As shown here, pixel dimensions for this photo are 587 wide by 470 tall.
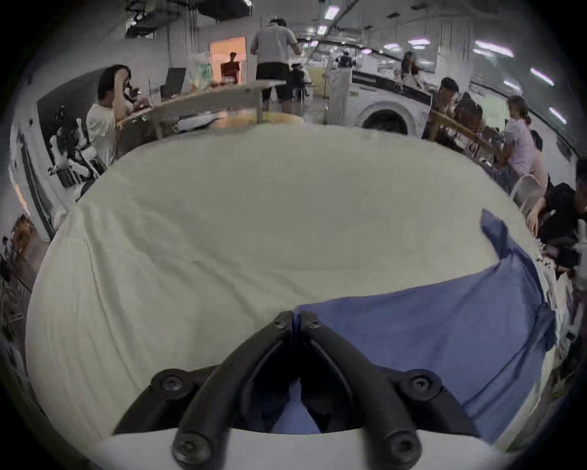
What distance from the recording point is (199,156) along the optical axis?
15.52 inches

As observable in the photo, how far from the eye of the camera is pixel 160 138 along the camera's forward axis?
34.97 inches

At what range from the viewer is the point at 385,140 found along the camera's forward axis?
1.777 ft

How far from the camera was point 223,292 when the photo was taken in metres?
0.178

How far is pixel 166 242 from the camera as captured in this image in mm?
215

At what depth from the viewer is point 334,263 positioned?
0.196m

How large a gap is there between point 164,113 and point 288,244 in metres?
1.024

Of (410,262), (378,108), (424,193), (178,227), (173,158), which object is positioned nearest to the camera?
(410,262)

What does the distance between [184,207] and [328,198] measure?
23.8 centimetres

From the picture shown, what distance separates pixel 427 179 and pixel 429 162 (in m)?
0.187

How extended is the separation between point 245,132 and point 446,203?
2.108ft

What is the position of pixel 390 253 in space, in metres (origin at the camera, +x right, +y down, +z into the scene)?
(0.127, 0.023, 0.204)

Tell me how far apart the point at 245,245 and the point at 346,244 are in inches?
4.97

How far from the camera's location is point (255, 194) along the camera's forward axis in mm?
274

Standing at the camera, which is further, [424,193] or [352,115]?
[352,115]

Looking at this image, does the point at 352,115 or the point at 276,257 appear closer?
the point at 276,257

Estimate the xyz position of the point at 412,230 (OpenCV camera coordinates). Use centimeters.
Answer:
(18.5, -0.8, 23.1)

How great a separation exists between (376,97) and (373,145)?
0.606 meters

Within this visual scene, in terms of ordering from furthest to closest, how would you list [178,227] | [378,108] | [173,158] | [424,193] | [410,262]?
[378,108] > [173,158] > [424,193] > [178,227] > [410,262]

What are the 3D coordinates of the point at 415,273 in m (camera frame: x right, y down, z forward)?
(0.154, 0.048, 0.184)

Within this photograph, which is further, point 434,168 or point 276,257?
point 434,168

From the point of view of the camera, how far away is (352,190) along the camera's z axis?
291mm

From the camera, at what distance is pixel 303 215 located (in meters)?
0.245
